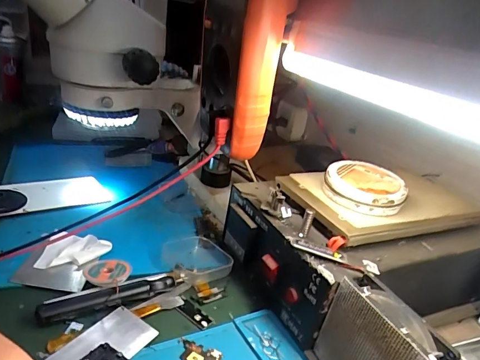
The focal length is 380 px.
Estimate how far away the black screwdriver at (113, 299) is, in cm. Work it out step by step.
Edge pixels: (35, 316), (176, 279)
Actual size across the view: about 13.1 cm
Size in pixels = sqrt((176 - 35)^2 + (316 - 279)^2) = 146 px
Distance = focal length * actual size / size in pixels = 380 * 13.1 / 146 = 34.1 cm
